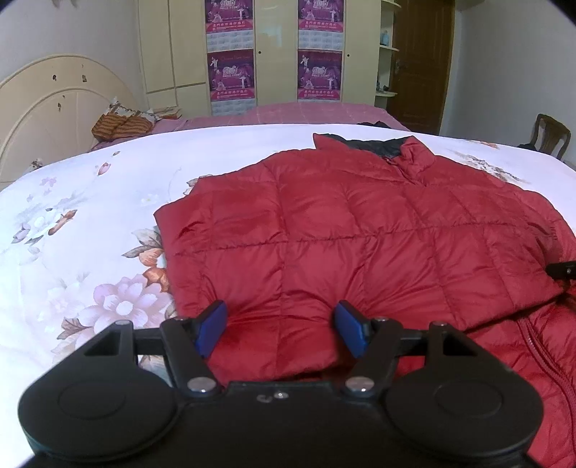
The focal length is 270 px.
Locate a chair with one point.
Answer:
[551, 133]

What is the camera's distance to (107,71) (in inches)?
46.81

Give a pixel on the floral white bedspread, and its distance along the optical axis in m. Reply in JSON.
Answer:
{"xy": [90, 216], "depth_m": 0.258}

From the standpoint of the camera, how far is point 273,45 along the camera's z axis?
1.754m

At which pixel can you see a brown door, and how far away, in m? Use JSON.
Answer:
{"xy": [421, 54], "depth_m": 2.074}

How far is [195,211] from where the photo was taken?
0.212 metres

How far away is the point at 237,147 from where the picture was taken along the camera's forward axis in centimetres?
38.2

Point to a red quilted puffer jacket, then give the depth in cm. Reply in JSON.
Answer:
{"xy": [360, 230], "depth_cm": 19.3}

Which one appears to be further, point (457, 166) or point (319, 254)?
point (457, 166)

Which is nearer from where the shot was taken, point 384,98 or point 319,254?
point 319,254

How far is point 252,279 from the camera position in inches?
6.61

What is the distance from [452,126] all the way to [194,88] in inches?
114.39

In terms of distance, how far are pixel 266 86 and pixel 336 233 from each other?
224.6cm

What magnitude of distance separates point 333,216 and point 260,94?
223.4 cm

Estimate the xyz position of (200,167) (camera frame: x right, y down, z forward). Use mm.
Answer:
(-104, -101, 334)

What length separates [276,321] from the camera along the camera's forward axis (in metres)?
0.155

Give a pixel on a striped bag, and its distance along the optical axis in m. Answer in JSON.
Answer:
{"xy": [125, 126], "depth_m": 1.293}

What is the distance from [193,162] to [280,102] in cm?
208.3

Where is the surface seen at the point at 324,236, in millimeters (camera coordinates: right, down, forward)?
(32, -6, 188)

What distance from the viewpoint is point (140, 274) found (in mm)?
194

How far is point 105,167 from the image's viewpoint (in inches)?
14.05

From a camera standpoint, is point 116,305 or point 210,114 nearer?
point 116,305

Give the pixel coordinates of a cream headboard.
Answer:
(47, 108)
